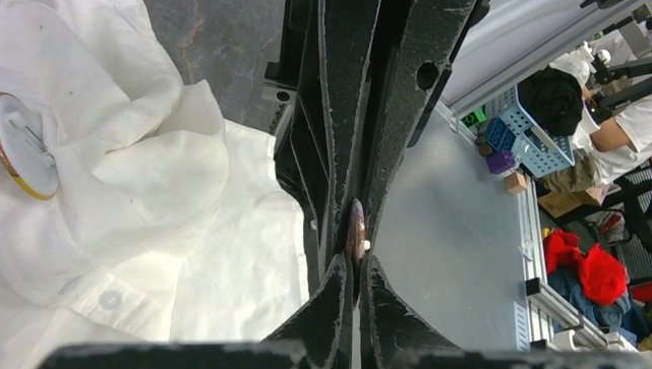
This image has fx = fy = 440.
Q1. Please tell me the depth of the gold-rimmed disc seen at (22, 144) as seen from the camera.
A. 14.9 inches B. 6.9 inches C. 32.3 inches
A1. B

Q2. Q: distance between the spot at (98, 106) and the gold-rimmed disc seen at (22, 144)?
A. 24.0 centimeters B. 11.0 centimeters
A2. B

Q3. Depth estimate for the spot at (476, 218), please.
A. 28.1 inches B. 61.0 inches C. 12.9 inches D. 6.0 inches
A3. A

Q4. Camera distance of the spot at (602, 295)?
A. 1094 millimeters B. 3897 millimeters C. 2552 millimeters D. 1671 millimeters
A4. A

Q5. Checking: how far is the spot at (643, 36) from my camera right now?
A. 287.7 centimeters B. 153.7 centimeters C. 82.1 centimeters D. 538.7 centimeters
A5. C

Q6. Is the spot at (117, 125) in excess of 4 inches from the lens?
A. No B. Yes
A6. B

